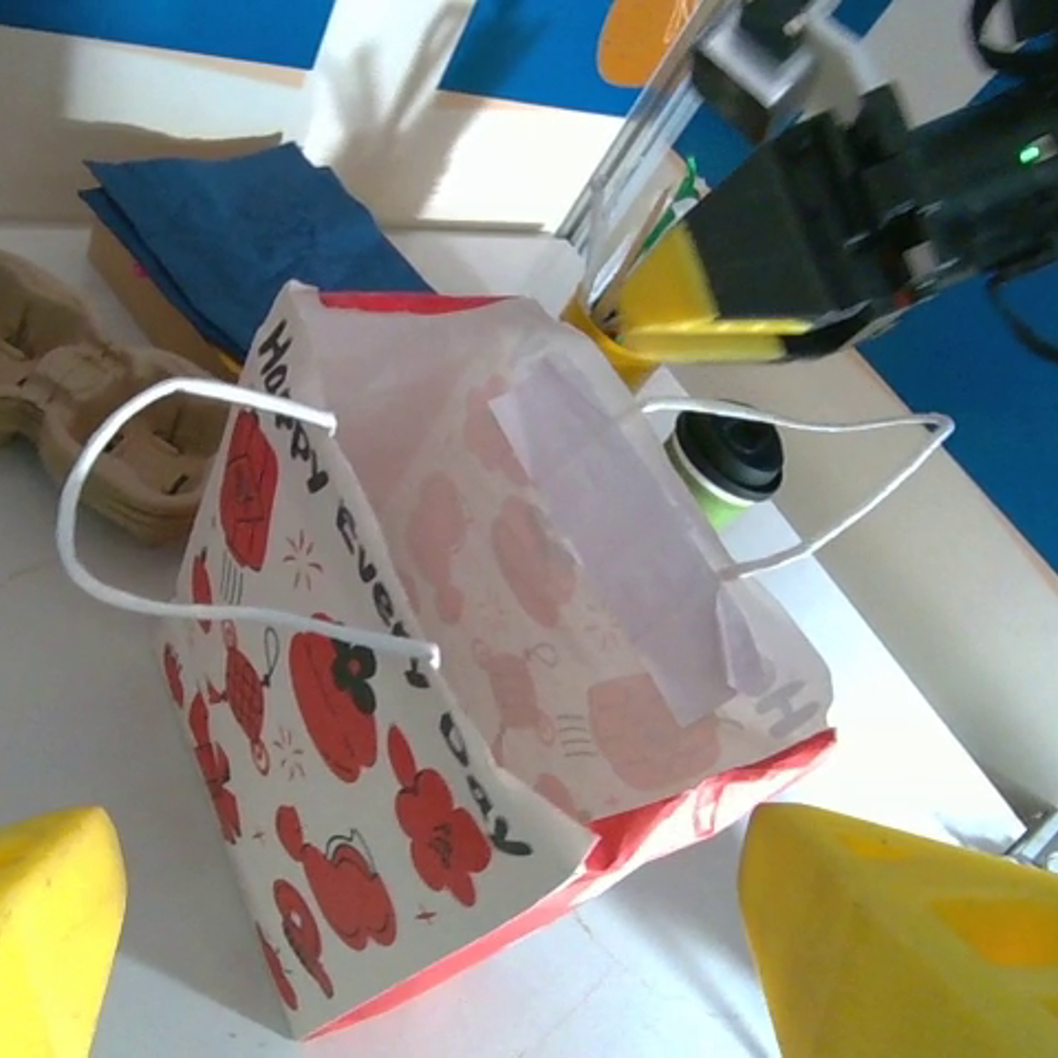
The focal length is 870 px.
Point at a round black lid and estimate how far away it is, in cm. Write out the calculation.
Location: (735, 452)
Edge pixels: (682, 450), (782, 466)
Size in pixels = √((782 − 682)² + (466 − 450)²) = 101 px
Real size ≈ 7.4 cm
Distance from the camera = focal length × real size ÷ size in pixels = 870 × 7.4 ÷ 101 = 63.7 cm
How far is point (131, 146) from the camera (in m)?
0.651
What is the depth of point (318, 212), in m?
0.668
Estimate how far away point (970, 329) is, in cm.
71.2
